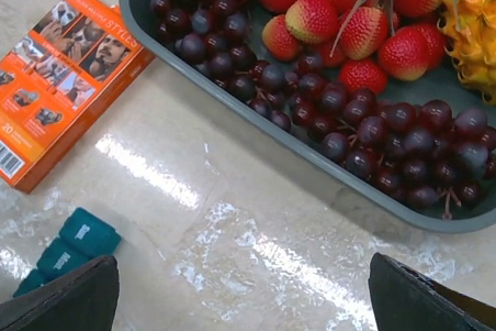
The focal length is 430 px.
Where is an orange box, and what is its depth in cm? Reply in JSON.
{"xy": [38, 100], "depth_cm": 37.4}
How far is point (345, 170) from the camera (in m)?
0.294
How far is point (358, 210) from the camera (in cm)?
35.2
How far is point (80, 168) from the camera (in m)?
0.383
